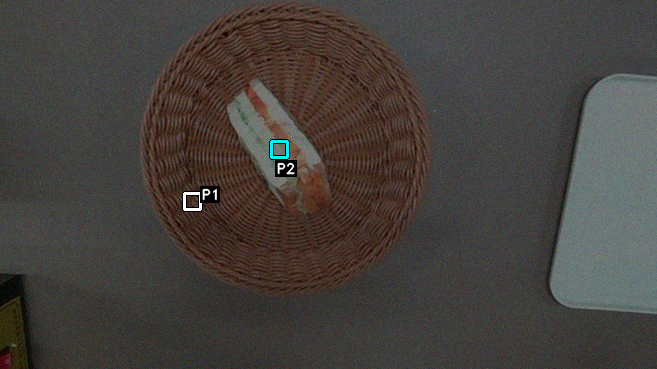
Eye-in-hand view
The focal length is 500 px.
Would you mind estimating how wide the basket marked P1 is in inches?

11.5 inches.

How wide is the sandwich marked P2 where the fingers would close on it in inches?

2.0 inches.

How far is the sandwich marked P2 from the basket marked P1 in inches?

6.0 inches.

